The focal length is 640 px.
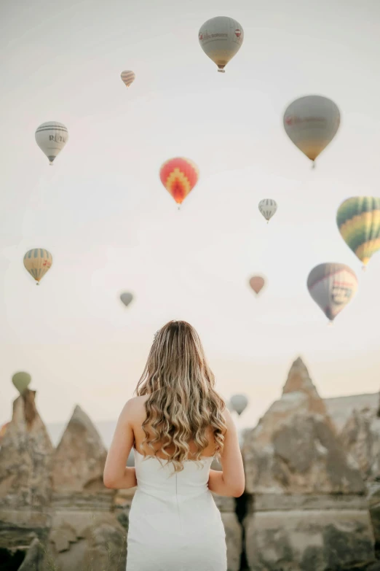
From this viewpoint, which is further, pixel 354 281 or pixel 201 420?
pixel 354 281

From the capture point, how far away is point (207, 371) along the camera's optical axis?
282 cm

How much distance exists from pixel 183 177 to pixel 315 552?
14259 millimetres

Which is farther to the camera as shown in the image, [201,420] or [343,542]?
[343,542]

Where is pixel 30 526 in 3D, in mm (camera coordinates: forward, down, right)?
(9578, 3571, -2365)

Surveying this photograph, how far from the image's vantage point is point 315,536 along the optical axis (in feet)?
30.2

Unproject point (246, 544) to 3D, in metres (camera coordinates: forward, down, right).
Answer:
(9.14, 3.67, 0.80)

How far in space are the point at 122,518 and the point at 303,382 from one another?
347 cm

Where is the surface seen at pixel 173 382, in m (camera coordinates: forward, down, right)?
(2.73, 0.41, -0.07)

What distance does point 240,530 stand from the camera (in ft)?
30.7

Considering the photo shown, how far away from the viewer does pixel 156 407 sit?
269 cm

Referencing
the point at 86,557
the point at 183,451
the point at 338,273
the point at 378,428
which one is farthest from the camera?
the point at 338,273

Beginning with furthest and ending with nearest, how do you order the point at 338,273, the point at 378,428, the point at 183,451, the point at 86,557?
the point at 338,273, the point at 378,428, the point at 86,557, the point at 183,451

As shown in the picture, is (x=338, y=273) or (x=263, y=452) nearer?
(x=263, y=452)

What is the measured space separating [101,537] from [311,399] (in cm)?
380

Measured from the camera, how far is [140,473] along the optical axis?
9.01 ft

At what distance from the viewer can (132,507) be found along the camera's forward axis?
278 cm

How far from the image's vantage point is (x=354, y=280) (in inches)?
784

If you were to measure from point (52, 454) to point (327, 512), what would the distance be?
4.25 metres

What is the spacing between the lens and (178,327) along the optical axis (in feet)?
9.35

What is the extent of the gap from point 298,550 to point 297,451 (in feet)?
4.60

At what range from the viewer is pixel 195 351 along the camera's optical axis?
280cm

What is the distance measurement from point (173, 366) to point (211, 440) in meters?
0.35
